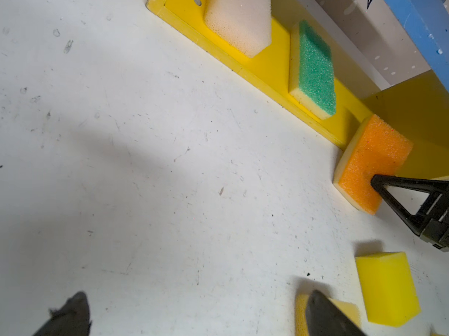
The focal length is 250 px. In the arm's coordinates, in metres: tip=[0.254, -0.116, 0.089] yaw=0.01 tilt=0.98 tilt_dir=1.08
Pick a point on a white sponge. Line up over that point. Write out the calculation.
White sponge: at (238, 6)
Going straight down, the gripper lands at: (119, 286)
Gap right in the picture ≈ 0.082 m
Gap up in the picture ≈ 0.231 m
Picture right, in the arm's axes = (cos(yaw), sin(yaw)) = (cos(0.01), sin(0.01)) = (1.000, 0.010)
Picture up, in the arm's axes = (-sin(yaw), cos(yaw)) = (-0.010, 1.000)
Move = gap right × picture right + gap up × picture up = 0.082 × (1.000, 0.010) + 0.231 × (-0.010, 1.000) = (0.080, 0.232) m
Target = tip + move = (0.254, -0.116) + (0.080, 0.232) = (0.334, 0.116) m
Distance to move = √(0.080² + 0.232²) = 0.245 m
Lined up to begin with (within 0.02 m)? 0.245 ≥ 0.02, so no
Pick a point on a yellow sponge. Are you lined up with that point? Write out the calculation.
Yellow sponge: at (391, 302)
Going straight down, the gripper lands at: (119, 286)
Gap right in the picture ≈ 0.311 m
Gap up in the picture ≈ -0.034 m
Picture right, in the arm's axes = (cos(yaw), sin(yaw)) = (cos(0.01), sin(0.01)) = (1.000, 0.010)
Picture up, in the arm's axes = (-sin(yaw), cos(yaw)) = (-0.010, 1.000)
Move = gap right × picture right + gap up × picture up = 0.311 × (1.000, 0.010) + (-0.034) × (-0.010, 1.000) = (0.311, -0.031) m
Target = tip + move = (0.254, -0.116) + (0.311, -0.031) = (0.565, -0.147) m
Distance to move = √(0.311² + (-0.031)²) = 0.313 m
Lined up (within 0.02 m)? 0.313 ≥ 0.02, so no
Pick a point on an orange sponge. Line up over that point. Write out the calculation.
Orange sponge: at (379, 148)
Going straight down, the gripper lands at: (119, 286)
Gap right in the picture ≈ 0.338 m
Gap up in the picture ≈ 0.146 m
Picture right, in the arm's axes = (cos(yaw), sin(yaw)) = (cos(0.01), sin(0.01)) = (1.000, 0.010)
Picture up, in the arm's axes = (-sin(yaw), cos(yaw)) = (-0.010, 1.000)
Move = gap right × picture right + gap up × picture up = 0.338 × (1.000, 0.010) + 0.146 × (-0.010, 1.000) = (0.337, 0.149) m
Target = tip + move = (0.254, -0.116) + (0.337, 0.149) = (0.591, 0.033) m
Distance to move = √(0.337² + 0.149²) = 0.368 m
Lined up to begin with (within 0.02 m)? 0.368 ≥ 0.02, so no
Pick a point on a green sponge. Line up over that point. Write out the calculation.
Green sponge: at (310, 51)
Going straight down, the gripper lands at: (119, 286)
Gap right in the picture ≈ 0.219 m
Gap up in the picture ≈ 0.253 m
Picture right, in the arm's axes = (cos(yaw), sin(yaw)) = (cos(0.01), sin(0.01)) = (1.000, 0.010)
Picture up, in the arm's axes = (-sin(yaw), cos(yaw)) = (-0.010, 1.000)
Move = gap right × picture right + gap up × picture up = 0.219 × (1.000, 0.010) + 0.253 × (-0.010, 1.000) = (0.216, 0.255) m
Target = tip + move = (0.254, -0.116) + (0.216, 0.255) = (0.470, 0.139) m
Distance to move = √(0.216² + 0.255²) = 0.334 m
Lined up to begin with (within 0.02 m)? 0.334 ≥ 0.02, so no
